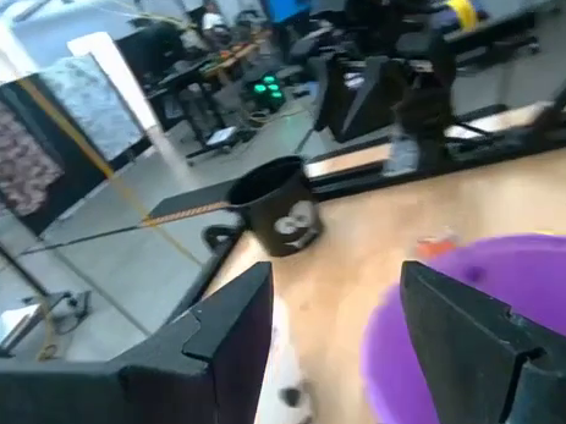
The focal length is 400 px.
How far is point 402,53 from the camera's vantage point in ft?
1.240

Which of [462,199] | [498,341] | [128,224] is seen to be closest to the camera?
[498,341]

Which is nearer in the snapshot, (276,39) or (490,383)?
(490,383)

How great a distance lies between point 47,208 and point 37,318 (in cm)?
298.7

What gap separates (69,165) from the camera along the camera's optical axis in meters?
5.438

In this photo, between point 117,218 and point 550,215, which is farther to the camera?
point 117,218

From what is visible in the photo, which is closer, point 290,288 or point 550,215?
point 550,215

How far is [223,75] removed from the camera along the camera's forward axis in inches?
184.31

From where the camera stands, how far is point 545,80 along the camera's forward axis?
2.607m

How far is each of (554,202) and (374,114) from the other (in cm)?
27.3

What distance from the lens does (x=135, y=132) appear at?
576.8 cm

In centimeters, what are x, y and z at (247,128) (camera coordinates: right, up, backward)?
(-41.6, 98.6, -475.3)

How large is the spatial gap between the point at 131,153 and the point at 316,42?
5943mm

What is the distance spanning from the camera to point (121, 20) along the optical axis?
5203 millimetres

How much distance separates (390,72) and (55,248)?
4876mm

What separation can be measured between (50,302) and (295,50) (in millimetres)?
3082

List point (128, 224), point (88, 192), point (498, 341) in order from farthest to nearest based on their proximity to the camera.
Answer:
point (88, 192), point (128, 224), point (498, 341)

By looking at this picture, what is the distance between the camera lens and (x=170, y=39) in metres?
4.500

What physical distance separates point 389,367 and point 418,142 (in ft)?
1.528

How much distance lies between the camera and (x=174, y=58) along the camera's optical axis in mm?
4592

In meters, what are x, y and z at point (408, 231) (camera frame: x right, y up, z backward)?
(0.180, -0.028, -0.556)

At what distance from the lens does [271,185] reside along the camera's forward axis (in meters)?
0.712

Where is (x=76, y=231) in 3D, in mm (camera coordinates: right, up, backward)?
(-2380, -228, -4669)
